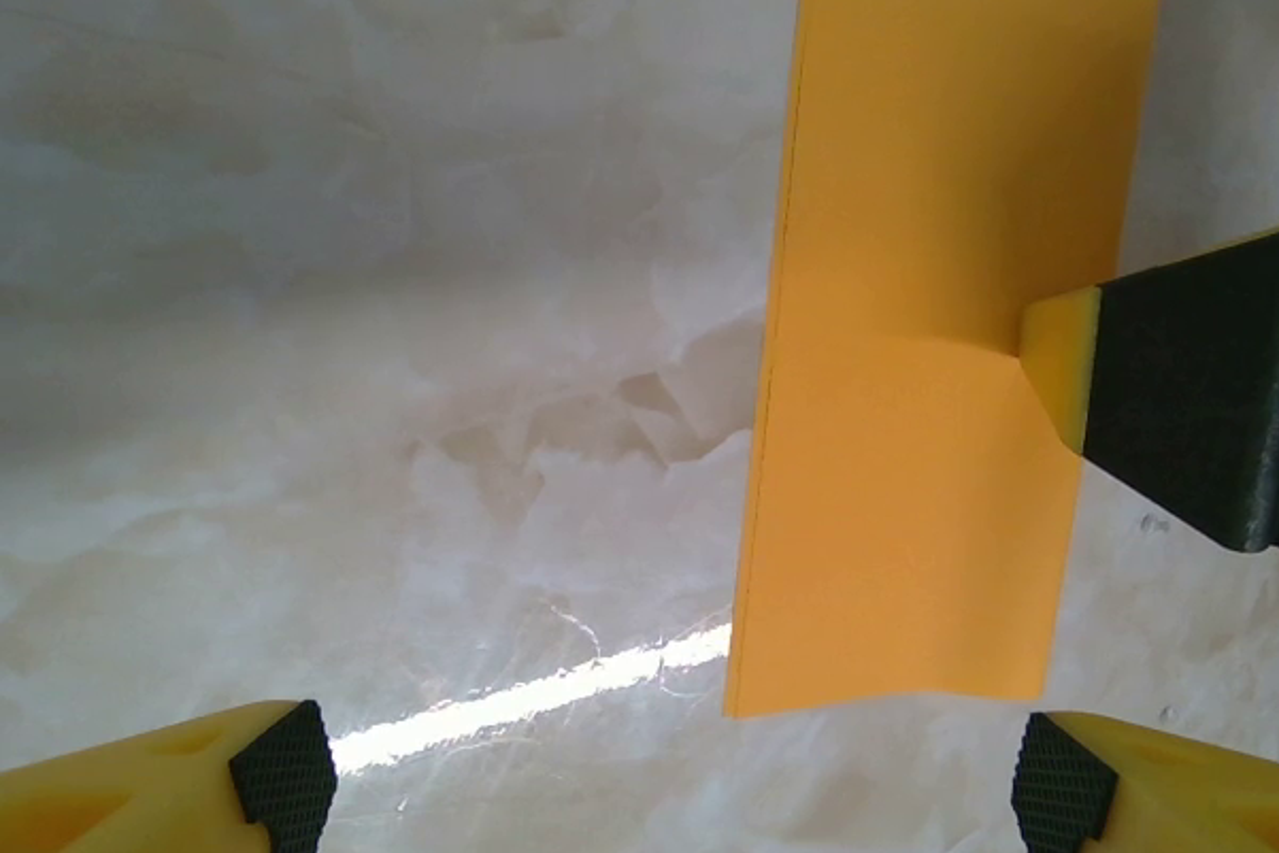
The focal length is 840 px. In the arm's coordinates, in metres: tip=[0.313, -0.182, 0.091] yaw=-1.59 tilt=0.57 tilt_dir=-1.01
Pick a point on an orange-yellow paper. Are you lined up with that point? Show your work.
Orange-yellow paper: pixel (971, 58)
Going straight down, the gripper lands at: (480, 565)
Error right in the picture ≈ 0.118 m
Error up in the picture ≈ 0.108 m
Picture right, in the arm's axes = (cos(yaw), sin(yaw)) = (cos(-1.59), sin(-1.59)) = (-0.019, -1.000)
Picture up, in the arm's axes = (-sin(yaw), cos(yaw)) = (1.000, -0.019)
Move = error right * picture right + error up * picture up = 0.118 * (-0.019, -1.000) + 0.108 * (1.000, -0.019) = (0.106, -0.120) m
Target = tip + move = (0.313, -0.182) + (0.106, -0.120) = (0.419, -0.302) m
Distance to move = sqrt(0.106^2 + (-0.120)^2) = 0.160 m
Lined up (within 0.02 m)? 0.160 >= 0.02, so no
